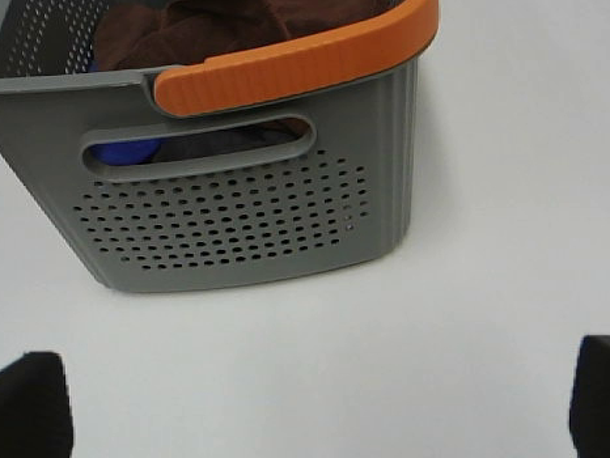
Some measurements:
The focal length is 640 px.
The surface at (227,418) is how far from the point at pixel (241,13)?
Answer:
30.1 centimetres
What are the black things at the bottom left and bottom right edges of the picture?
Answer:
They look like the fingers of the gripper holding the camera.
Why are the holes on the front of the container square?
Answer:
They aren't square; the holes are small and rounded.
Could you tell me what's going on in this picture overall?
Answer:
A grey plastic basket with an orange handle sits on a plain white surface, holding brown fabric and something blue. Two dark shapes, likely the gripper's fingers, poke in at the lower left and lower right edges. The rest of the surface looks empty.
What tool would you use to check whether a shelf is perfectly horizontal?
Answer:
A spirit level
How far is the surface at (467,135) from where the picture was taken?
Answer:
51.2 centimetres
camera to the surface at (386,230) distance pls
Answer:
41.9 centimetres
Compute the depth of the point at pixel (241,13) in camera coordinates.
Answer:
50.0 centimetres
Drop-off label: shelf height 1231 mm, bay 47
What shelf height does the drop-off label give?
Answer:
1231 mm
